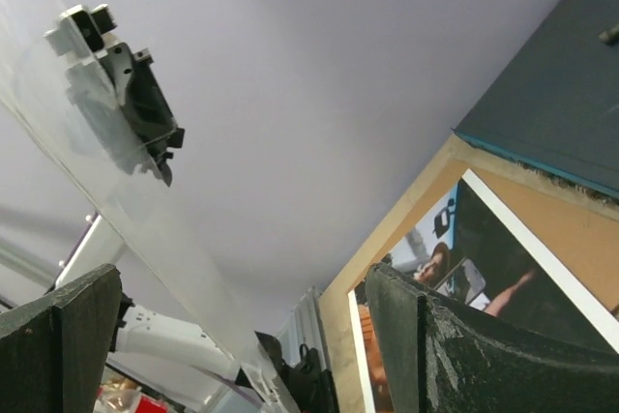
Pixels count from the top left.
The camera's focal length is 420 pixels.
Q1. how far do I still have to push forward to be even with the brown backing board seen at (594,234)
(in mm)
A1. about 163 millimeters

